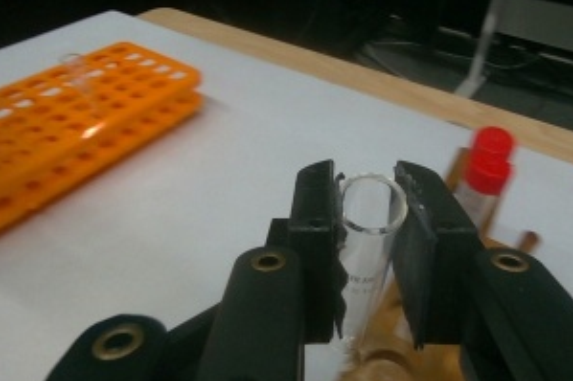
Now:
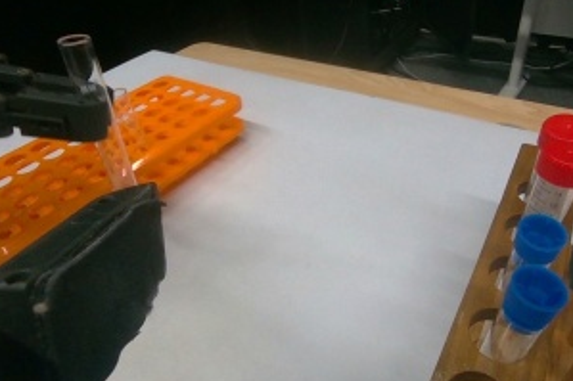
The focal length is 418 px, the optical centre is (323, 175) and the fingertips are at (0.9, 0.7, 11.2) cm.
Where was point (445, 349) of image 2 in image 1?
[367, 329]
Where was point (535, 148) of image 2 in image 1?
[468, 153]
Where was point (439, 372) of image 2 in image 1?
[361, 348]
